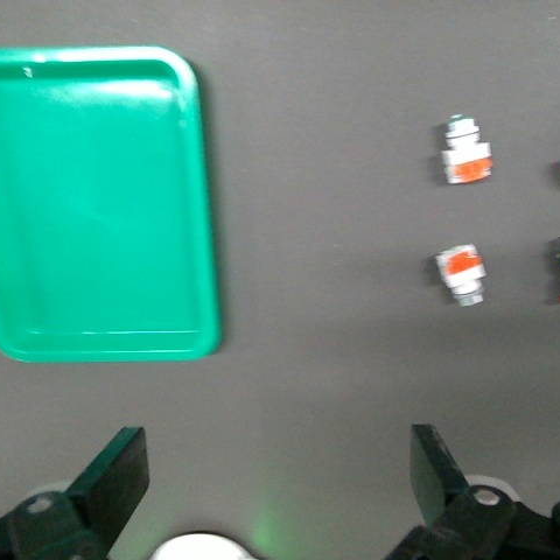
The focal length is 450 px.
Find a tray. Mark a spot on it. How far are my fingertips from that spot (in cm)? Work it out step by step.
Where the fingertips would meet: at (280, 455), depth ~ 16.4 cm
Tray: at (74, 152), depth ~ 48.3 cm
Ahead = object depth - fingertip depth = 48.3 - 16.4 = 31.9 cm
Right of the fingertips ~ -24.2 cm
Down from the fingertips ~ -20.5 cm
Distance = sqrt(ahead**2 + right**2 + down**2) = sqrt(31.9**2 + (-24.2)**2 + (-20.5)**2) = 45.0 cm
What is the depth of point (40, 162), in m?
0.487
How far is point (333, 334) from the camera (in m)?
0.546
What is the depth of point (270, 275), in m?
0.524
